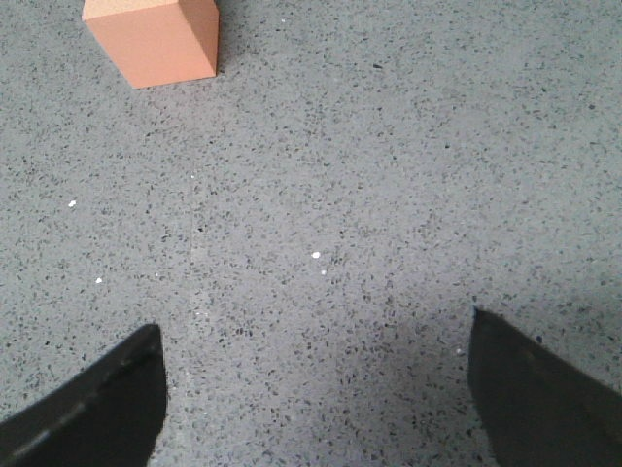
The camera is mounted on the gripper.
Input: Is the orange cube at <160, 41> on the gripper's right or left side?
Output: left
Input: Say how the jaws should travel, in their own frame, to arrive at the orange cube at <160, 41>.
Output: left 96 millimeters, up 71 millimeters, forward 222 millimeters
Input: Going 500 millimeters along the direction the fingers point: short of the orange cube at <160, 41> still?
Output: no
